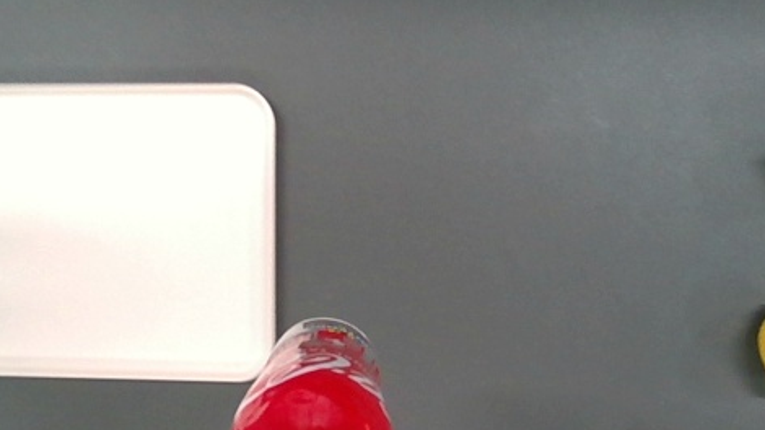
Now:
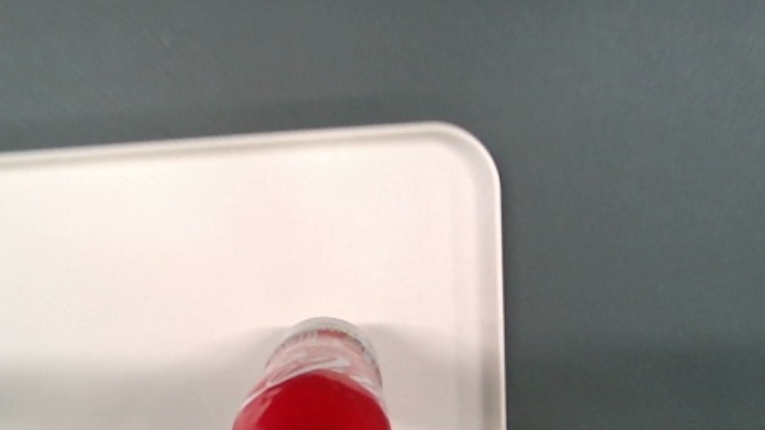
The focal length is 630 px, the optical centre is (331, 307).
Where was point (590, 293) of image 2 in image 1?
[315, 187]
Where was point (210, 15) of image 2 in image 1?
[97, 1]
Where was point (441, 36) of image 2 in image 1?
[232, 24]
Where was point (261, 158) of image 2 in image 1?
[121, 89]
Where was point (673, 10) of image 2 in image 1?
[368, 20]
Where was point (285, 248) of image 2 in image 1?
[132, 145]
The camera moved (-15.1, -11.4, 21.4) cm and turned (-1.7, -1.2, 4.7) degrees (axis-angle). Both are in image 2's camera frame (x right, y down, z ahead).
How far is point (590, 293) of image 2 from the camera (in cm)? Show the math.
Match in image 1: (315, 187)
Lens distortion: small
Corrected for the turn = (315, 187) rotated by (1.7, 1.2, -4.7) degrees = (318, 169)
Shift in x = 318 - 590 = -272 px
Pixels from centre = 318 - 331 = -13 px
Depth = (focal length × move right - pixels from centre × move ahead) / shift = (630 × (-15.1) - (-13) × 21.4) / (-272) = (-9513 - (-278.2)) / (-272) = -9234.8 / (-272) = 34.0 cm
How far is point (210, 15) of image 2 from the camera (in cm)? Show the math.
Match in image 1: (97, 1)
Lens distortion: small
Corrected for the turn = (97, 1) rotated by (1.7, 1.2, -4.7) degrees = (83, 0)
Shift in x = 83 - 210 = -127 px
Pixels from centre = 83 - 331 = -248 px
Depth = (focal length × move right - pixels from centre × move ahead) / shift = (630 × (-15.1) - (-248) × 21.4) / (-127) = (-9513 - (-5307.2)) / (-127) = -4205.8 / (-127) = 33.1 cm
